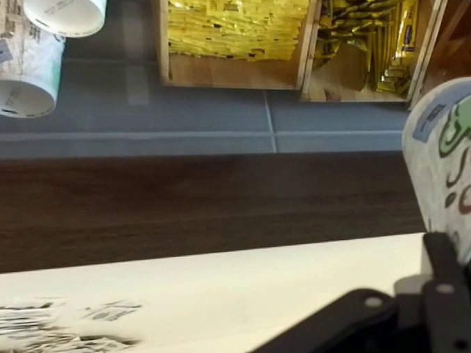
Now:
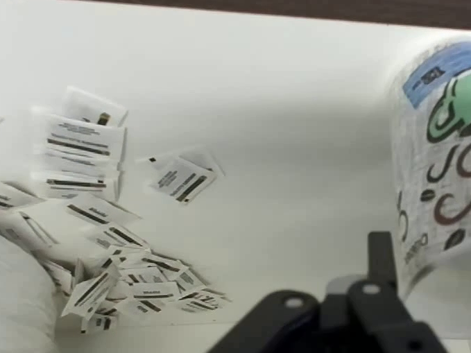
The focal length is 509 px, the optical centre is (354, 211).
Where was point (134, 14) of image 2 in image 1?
[82, 268]
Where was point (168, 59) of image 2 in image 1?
[109, 278]
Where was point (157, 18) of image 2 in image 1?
[102, 267]
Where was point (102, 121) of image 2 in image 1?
[44, 305]
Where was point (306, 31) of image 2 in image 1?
[227, 256]
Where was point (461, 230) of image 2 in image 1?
moved
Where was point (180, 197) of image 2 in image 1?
[110, 319]
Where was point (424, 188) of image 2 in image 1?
moved
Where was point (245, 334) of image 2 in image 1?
on the gripper
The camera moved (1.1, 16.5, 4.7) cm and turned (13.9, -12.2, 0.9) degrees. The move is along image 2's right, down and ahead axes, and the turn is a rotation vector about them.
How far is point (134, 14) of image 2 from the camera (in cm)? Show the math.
Match in image 1: (82, 268)
Lens distortion: small
Without the rotation = (82, 268) rotated by (-13.9, 12.2, -0.9) degrees = (200, 392)
Parallax in y = 392 - 14 = 378 px
Pixels from centre = 392 - 211 = 181 px
Depth = (focal length * move down - pixels from centre * move ahead) / parallax = (509 * 16.5 - 181 * 4.7) / 378 = (8398.5 - 850.7) / 378 = 7547.8 / 378 = 20.0 cm
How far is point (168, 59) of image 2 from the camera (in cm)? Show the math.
Match in image 1: (109, 278)
Lens distortion: small
Without the rotation = (109, 278) rotated by (-13.9, 12.2, -0.9) degrees = (223, 403)
Parallax in y = 403 - 59 = 344 px
Pixels from centre = 403 - 211 = 192 px
Depth = (focal length * move down - pixels from centre * move ahead) / parallax = (509 * 16.5 - 192 * 4.7) / 344 = (8398.5 - 902.4) / 344 = 7496.1 / 344 = 21.8 cm
